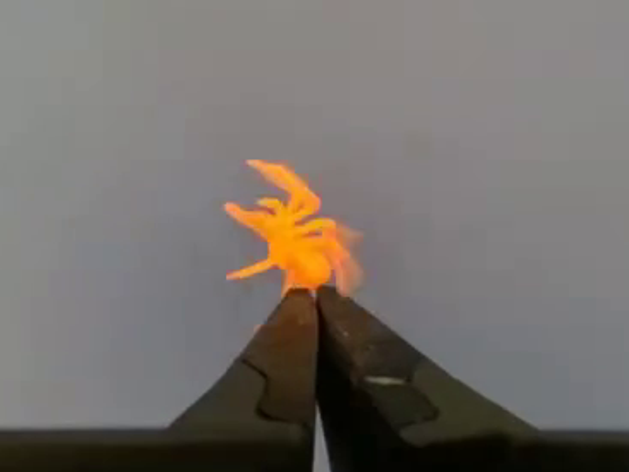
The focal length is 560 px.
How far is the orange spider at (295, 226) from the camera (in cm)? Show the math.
Actual size ≈ 2.5 cm
Opposite edges: (239, 223), (351, 230)
Size in the image = sqrt((351 - 239)^2 + (230 - 223)^2) = 112 px
Distance from the camera = focal length * actual size / size in the image = 560 * 2.5 / 112 = 12.5 cm
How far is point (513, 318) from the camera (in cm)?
12.6
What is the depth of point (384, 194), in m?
0.126
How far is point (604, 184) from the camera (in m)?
0.123
